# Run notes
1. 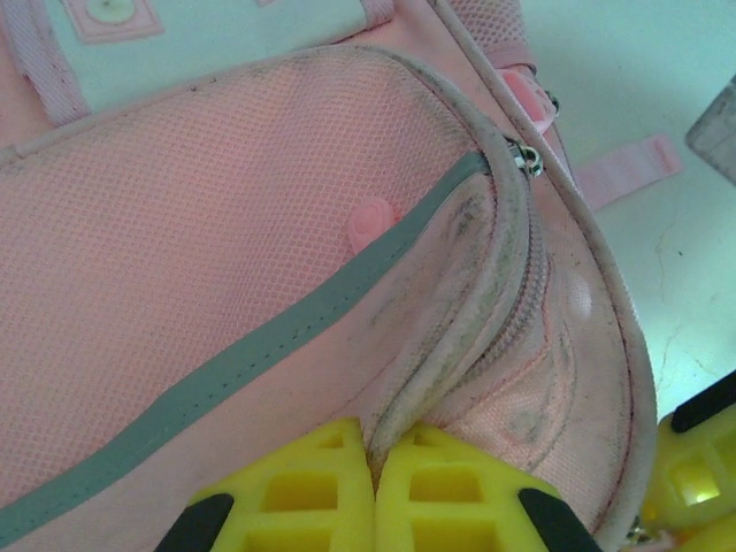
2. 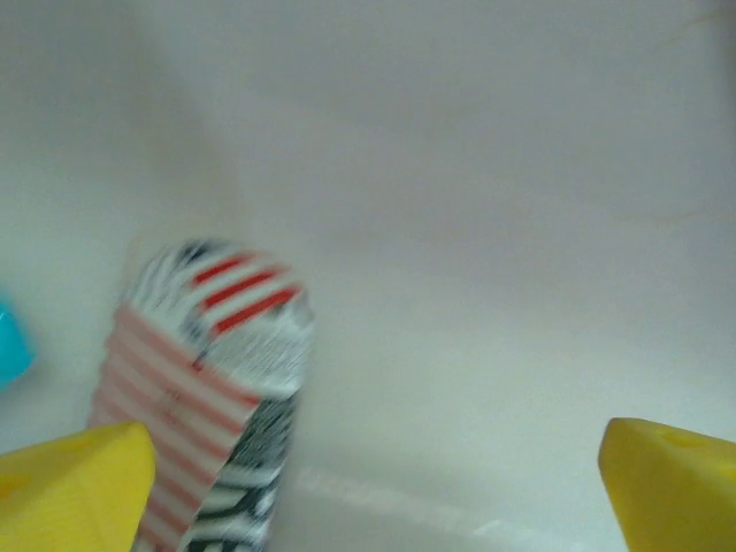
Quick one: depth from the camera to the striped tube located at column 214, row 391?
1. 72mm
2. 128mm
2
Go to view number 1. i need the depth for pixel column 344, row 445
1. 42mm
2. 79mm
2
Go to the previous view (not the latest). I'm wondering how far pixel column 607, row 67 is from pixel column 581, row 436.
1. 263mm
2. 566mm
1
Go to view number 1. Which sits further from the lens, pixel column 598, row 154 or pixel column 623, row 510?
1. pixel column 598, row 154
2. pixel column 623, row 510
1
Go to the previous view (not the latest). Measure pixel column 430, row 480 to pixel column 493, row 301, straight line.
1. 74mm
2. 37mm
2
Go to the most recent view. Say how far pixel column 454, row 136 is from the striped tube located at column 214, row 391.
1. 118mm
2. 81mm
1
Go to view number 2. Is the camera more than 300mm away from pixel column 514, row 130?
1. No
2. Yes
1
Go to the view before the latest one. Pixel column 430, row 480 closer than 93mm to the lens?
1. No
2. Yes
2
